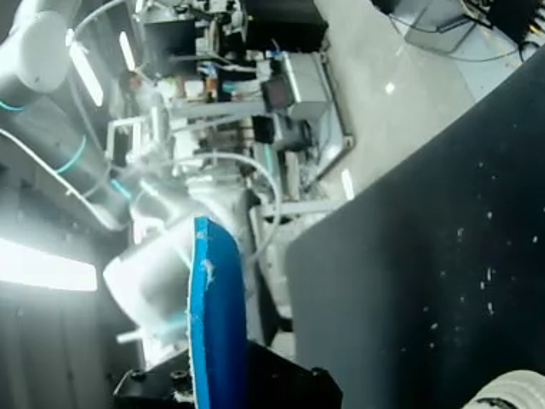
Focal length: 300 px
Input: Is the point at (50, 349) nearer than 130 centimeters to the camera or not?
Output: no
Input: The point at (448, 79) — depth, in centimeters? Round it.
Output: 94 centimeters
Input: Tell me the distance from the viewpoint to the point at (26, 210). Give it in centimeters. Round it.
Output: 249 centimeters
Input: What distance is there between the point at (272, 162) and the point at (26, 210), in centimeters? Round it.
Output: 279 centimeters
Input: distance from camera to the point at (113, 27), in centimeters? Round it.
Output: 420 centimeters
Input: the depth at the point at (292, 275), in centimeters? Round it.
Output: 64 centimeters
